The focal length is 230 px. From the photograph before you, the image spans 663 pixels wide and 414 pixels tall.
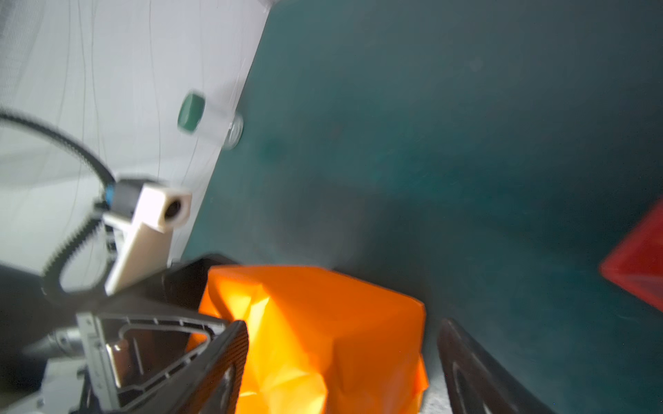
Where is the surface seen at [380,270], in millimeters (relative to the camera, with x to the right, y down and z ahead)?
(42, 71, 248)

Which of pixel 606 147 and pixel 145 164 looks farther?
pixel 145 164

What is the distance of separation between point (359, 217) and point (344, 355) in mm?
173

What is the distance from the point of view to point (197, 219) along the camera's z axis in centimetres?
62.4

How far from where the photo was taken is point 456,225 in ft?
0.693

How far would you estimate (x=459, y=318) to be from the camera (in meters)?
0.193

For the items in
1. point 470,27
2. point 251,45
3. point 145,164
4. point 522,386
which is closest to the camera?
point 522,386

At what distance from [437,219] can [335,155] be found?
168mm

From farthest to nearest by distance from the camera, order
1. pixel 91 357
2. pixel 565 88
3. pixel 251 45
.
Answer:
pixel 251 45 → pixel 565 88 → pixel 91 357

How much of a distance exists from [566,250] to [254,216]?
422 mm

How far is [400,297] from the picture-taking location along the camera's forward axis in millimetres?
208

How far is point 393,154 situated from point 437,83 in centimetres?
8.5

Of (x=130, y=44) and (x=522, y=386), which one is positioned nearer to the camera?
(x=522, y=386)

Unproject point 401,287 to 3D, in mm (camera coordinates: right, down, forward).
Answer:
(59, 82, 230)

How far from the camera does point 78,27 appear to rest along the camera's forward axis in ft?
1.418

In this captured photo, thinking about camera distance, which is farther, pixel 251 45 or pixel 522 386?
pixel 251 45

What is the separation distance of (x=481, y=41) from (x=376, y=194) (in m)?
0.180

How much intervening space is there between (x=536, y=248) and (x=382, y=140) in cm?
17.9

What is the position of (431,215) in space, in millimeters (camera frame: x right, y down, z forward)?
(88, 15, 228)

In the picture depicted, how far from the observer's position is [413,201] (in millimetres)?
243

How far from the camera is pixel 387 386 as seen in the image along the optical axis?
151 mm

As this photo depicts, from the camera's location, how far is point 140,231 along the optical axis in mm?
165

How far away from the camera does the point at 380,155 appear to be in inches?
11.09
